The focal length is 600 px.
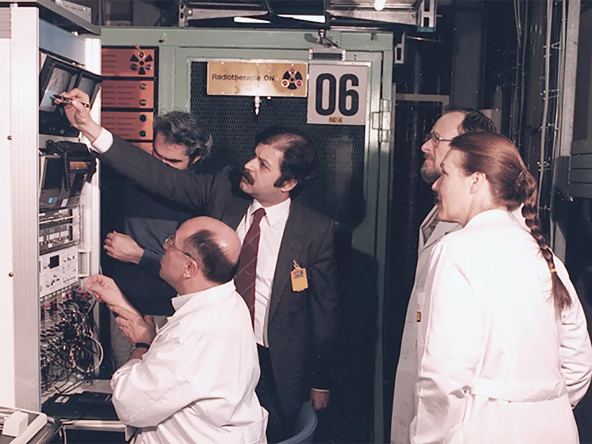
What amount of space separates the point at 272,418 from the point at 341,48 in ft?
5.28

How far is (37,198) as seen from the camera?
1.76m

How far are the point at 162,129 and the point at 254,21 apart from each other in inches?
29.1

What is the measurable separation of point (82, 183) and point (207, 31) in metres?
0.88

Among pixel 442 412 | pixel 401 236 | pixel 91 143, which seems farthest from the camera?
pixel 401 236

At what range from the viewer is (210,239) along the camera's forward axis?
1.75 m

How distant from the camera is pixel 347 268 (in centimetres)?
264

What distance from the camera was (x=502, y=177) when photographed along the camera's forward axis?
1.64 m

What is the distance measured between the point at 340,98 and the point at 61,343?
1481 mm

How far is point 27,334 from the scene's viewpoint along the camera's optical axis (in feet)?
5.79

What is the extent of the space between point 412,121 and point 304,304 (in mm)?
1554

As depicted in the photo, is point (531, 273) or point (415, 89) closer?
point (531, 273)

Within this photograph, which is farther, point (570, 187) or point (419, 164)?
point (419, 164)

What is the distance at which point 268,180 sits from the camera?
2.66m

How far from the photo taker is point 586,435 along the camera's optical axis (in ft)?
8.20

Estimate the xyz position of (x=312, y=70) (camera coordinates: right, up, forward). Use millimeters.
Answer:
(71, 647, 2582)

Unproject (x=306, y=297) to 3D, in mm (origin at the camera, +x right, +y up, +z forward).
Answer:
(43, -321, 2559)

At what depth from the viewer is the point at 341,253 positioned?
2651 mm

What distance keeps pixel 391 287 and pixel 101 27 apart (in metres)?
2.13

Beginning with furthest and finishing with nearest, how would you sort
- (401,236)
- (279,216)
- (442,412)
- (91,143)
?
(401,236) → (279,216) → (91,143) → (442,412)

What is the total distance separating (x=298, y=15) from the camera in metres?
2.83

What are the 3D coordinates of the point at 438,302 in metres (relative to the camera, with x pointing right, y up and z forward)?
(0.35, -0.20, 1.51)

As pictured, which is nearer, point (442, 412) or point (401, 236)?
point (442, 412)
